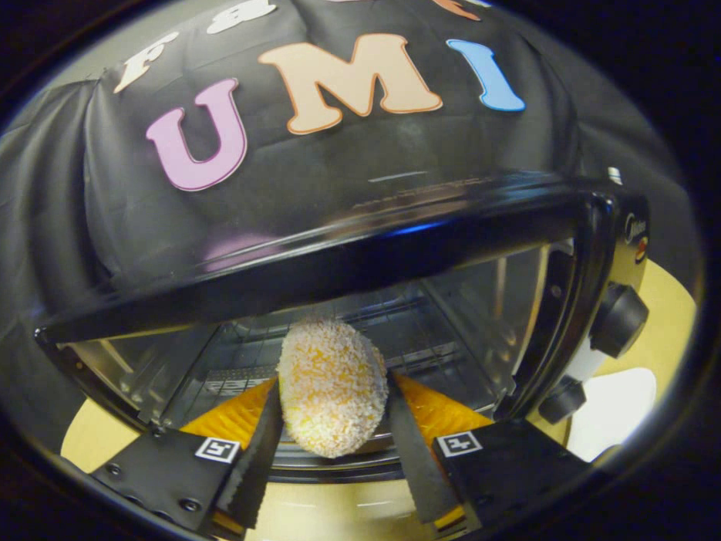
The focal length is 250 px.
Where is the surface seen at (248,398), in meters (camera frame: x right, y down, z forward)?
(-0.055, 0.074, 0.103)

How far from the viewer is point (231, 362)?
23.1 centimetres

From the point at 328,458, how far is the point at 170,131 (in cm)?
75.5

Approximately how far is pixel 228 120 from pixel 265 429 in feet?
2.01

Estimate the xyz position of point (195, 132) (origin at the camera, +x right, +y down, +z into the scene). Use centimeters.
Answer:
(-37.0, -37.9, 40.6)

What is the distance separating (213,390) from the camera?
18.0cm

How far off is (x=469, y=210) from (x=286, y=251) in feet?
0.14

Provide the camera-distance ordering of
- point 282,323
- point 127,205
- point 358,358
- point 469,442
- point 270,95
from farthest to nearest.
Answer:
1. point 127,205
2. point 270,95
3. point 282,323
4. point 358,358
5. point 469,442

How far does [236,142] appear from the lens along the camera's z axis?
432 millimetres

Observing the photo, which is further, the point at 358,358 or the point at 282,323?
the point at 282,323

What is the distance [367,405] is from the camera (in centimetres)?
10.2

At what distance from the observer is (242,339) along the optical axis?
27.5cm

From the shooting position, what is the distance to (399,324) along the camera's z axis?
10.15 inches

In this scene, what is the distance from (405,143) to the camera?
18.17 inches

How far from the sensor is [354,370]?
0.11 metres

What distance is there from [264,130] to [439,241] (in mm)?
545

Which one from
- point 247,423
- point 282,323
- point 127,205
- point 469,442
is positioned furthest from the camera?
point 127,205

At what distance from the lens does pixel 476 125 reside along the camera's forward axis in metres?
0.44

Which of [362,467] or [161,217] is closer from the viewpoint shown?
[362,467]

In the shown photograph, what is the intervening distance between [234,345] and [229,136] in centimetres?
48.9

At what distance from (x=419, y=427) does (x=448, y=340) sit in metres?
0.13

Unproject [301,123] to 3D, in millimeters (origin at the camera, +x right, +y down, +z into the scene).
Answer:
(-113, -349, 427)

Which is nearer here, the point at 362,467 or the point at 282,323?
the point at 362,467
